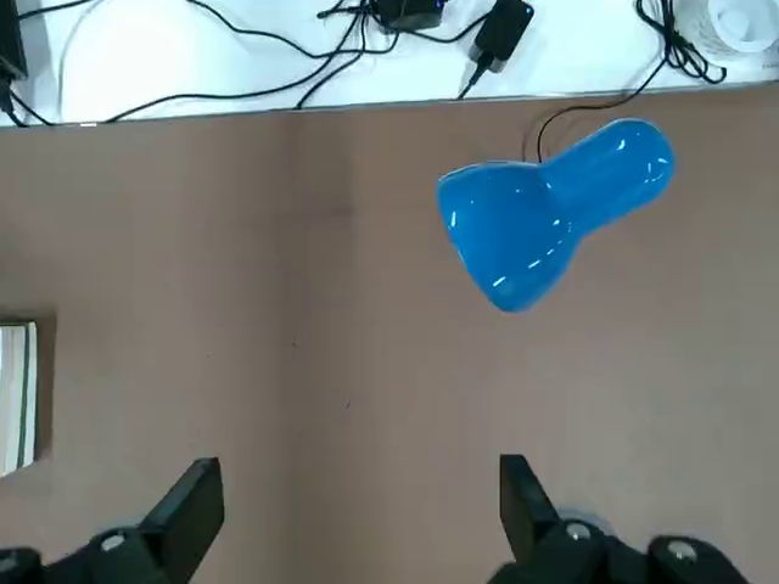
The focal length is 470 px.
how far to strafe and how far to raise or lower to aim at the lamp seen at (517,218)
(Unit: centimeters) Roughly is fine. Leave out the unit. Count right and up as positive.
[9, 8]
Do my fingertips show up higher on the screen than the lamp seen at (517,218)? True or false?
False
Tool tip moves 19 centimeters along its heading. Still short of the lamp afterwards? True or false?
False
